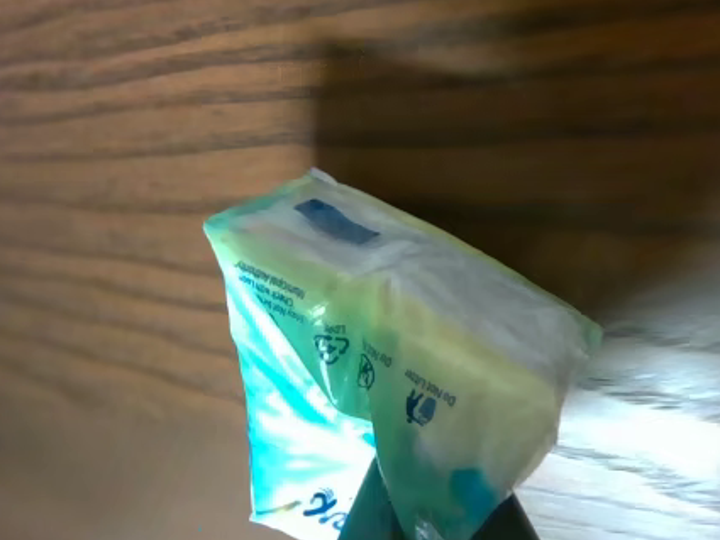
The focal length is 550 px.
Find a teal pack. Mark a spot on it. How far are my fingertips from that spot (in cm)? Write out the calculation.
Where the fingertips would meet: pixel (412, 493), depth ≈ 9.5 cm
Teal pack: pixel (415, 356), depth ≈ 7.1 cm
Ahead = object depth - fingertip depth = 7.1 - 9.5 = -2.4 cm
Right of the fingertips ≈ 0.1 cm
Down from the fingertips ≈ -2.7 cm
Straight-line distance = √(ahead² + right² + down²) = √((-2.4)² + 0.1² + (-2.7)²) = 3.6 cm
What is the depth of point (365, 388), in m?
0.08
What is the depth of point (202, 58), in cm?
9.2
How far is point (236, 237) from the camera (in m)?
0.08
